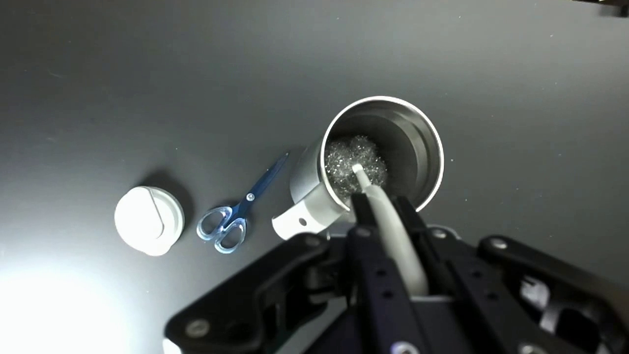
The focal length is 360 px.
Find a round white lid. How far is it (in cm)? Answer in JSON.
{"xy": [149, 212], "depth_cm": 46.6}
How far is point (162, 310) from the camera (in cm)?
51.6
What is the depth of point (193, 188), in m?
0.48
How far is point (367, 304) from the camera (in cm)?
8.5
